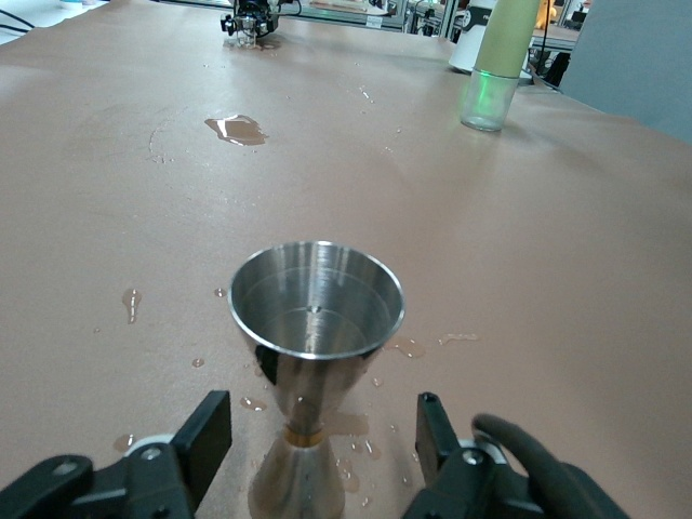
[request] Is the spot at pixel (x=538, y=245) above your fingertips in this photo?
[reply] yes
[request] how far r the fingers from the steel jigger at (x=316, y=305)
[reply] ~55 millimeters
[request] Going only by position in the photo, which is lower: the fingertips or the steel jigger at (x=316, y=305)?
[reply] the fingertips
